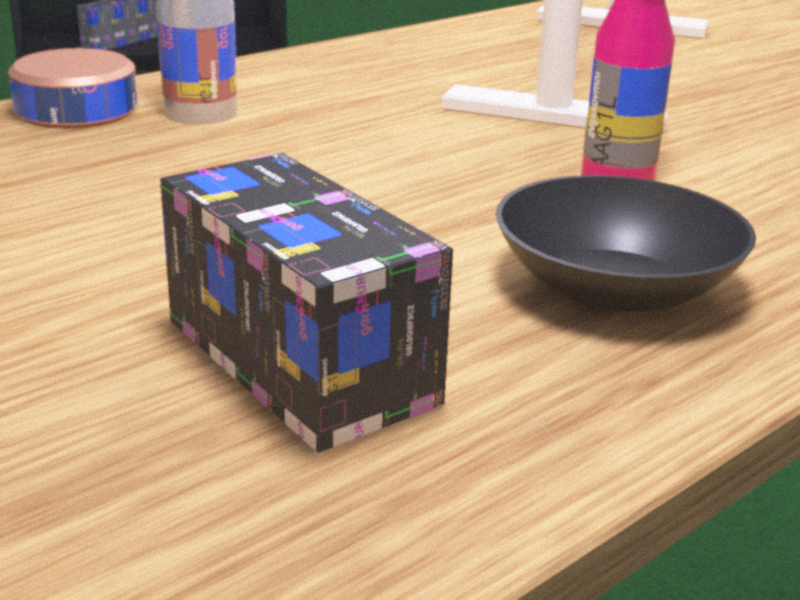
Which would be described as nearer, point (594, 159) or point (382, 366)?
point (382, 366)

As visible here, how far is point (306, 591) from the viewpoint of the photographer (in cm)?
35.7

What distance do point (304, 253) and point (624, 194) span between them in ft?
0.81

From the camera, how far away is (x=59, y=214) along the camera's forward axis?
62.3cm

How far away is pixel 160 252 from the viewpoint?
58.2 cm

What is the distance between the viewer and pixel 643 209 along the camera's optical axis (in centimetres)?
59.8

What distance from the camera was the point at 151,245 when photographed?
590 mm

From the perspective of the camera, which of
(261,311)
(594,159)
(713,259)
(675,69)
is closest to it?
(261,311)

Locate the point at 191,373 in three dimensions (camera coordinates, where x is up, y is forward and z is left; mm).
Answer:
(-32, 475, 90)

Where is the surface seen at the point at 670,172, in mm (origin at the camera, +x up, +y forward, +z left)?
(82, 712, -174)

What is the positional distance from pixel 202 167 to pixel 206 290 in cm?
24.1

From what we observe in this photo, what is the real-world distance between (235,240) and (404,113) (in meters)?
0.39

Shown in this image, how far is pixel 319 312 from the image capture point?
0.40 m

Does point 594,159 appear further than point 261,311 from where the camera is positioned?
Yes

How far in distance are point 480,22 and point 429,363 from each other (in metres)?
0.69

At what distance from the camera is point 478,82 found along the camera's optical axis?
34.72 inches

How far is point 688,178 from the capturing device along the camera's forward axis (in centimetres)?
70.3
